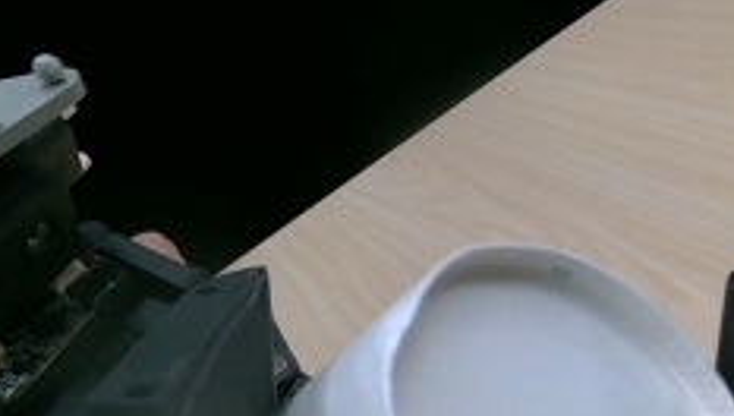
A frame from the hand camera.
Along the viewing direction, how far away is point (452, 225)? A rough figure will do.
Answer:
0.42 m.
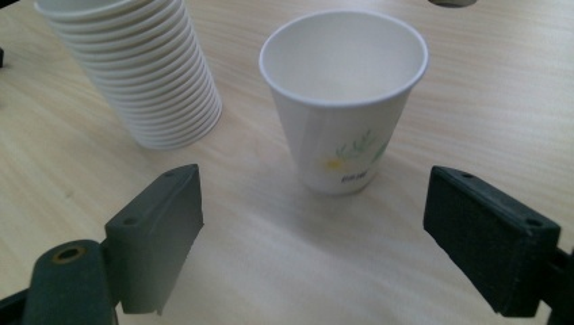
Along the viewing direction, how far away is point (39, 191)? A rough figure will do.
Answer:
0.20 m.
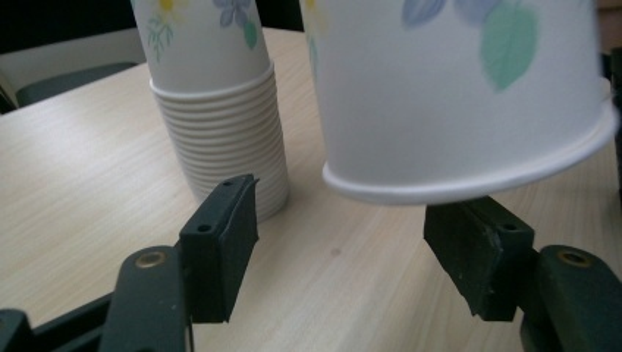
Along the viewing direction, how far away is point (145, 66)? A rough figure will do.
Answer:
0.50 m.
